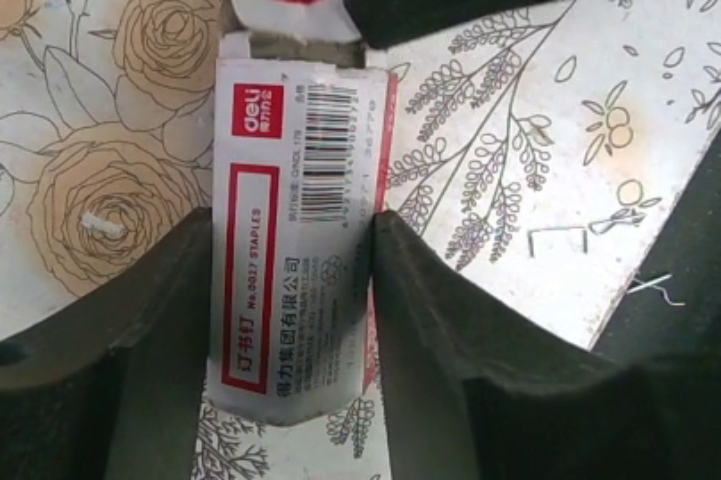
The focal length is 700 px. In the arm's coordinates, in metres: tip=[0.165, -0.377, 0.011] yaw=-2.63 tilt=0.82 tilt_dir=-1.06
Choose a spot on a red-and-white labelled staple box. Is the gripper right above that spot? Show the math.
Red-and-white labelled staple box: at (302, 127)
Where the gripper would land: (291, 224)
Gap right in the image ≈ 0.002 m
Gap up in the image ≈ 0.022 m
Image right, in the arm's axes = (cos(yaw), sin(yaw)) = (cos(-2.63), sin(-2.63)) = (-0.872, -0.490)
Image up, in the arm's axes = (-sin(yaw), cos(yaw)) = (0.490, -0.872)
Move = gap right * image right + gap up * image up = 0.002 * (-0.872, -0.490) + 0.022 * (0.490, -0.872) = (0.009, -0.020) m
Goal = tip + move = (0.165, -0.377) + (0.009, -0.020) = (0.174, -0.397) m
Distance to move = sqrt(0.009^2 + (-0.020)^2) = 0.022 m
Lined up (within 0.02 m)? 0.022 >= 0.02, so no
